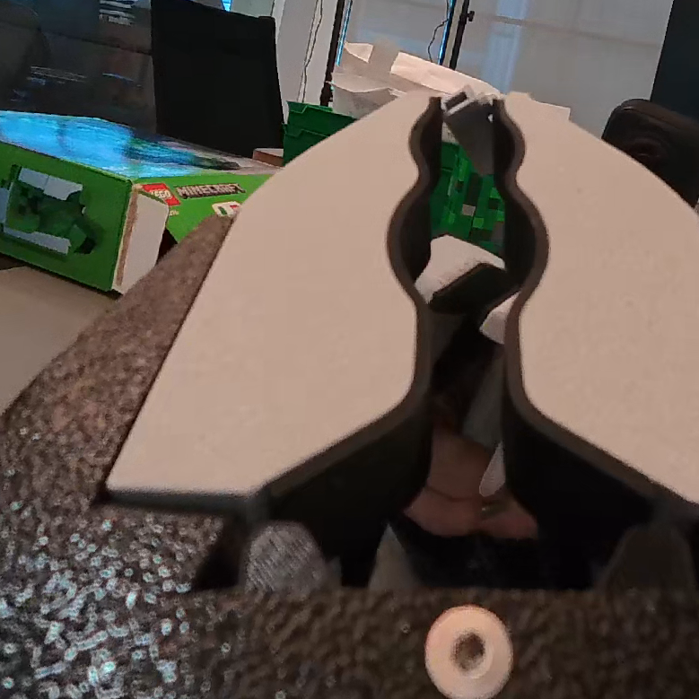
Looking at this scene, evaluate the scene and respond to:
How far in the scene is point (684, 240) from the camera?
0.282 ft

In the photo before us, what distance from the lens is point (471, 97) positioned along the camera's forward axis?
125 mm

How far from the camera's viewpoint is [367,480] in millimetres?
76

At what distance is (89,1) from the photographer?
12.637ft

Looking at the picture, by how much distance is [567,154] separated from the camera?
10.0 centimetres

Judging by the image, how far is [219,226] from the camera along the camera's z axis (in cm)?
9.6

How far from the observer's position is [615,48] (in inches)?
152.70

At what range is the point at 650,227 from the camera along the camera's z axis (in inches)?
3.48

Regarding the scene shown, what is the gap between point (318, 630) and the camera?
59 mm

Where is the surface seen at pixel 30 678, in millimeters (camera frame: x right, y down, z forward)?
(-21, 21, 63)

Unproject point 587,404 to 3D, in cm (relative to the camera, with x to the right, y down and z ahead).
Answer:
(2.4, 0.5, 7.2)
